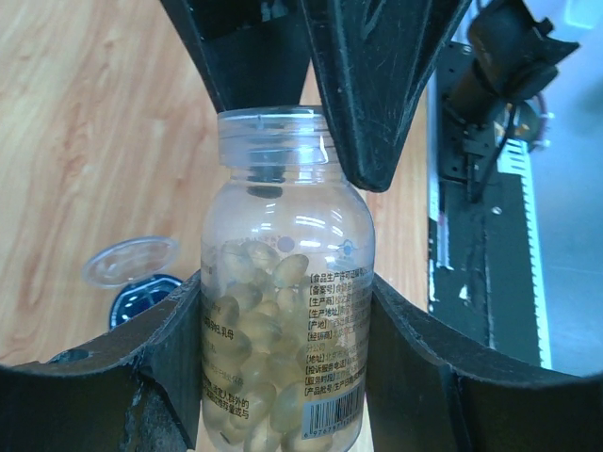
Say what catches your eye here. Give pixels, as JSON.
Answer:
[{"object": "clear round lid", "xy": [131, 261]}, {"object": "clear pill bottle", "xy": [289, 217]}]

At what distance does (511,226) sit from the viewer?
0.46 m

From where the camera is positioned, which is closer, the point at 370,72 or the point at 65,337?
the point at 370,72

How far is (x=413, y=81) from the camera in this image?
103mm

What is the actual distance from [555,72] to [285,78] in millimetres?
350

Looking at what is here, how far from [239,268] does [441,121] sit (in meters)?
0.44

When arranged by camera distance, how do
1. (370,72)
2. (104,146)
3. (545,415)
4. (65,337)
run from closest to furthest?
1. (545,415)
2. (370,72)
3. (65,337)
4. (104,146)

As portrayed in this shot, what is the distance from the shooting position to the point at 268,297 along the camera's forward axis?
9.9 centimetres

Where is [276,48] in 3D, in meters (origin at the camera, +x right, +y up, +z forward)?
(-0.008, 0.059, 0.136)

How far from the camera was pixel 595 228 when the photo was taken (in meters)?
0.48

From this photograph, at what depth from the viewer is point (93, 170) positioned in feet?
1.26

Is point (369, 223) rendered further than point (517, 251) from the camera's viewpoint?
No

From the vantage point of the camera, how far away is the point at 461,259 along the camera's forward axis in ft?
1.41

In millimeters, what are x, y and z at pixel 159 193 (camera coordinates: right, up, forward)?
(-137, 31, 391)

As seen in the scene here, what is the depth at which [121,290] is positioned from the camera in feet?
1.16

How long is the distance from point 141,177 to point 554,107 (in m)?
0.52

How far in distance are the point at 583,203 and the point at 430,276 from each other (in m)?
0.23

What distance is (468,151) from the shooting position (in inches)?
18.63
